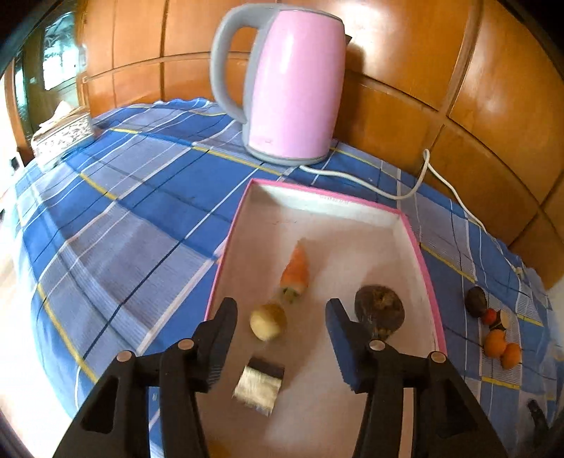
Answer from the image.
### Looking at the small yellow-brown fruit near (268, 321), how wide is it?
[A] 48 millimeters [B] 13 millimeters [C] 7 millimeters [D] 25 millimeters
[D] 25 millimeters

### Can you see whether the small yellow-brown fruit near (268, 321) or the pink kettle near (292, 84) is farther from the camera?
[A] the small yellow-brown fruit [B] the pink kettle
[B] the pink kettle

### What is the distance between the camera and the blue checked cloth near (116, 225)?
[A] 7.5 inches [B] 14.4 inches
[A] 7.5 inches

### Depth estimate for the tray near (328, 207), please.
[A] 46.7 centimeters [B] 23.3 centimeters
[B] 23.3 centimeters

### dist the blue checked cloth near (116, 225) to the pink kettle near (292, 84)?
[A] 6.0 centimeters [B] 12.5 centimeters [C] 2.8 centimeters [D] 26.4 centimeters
[D] 26.4 centimeters

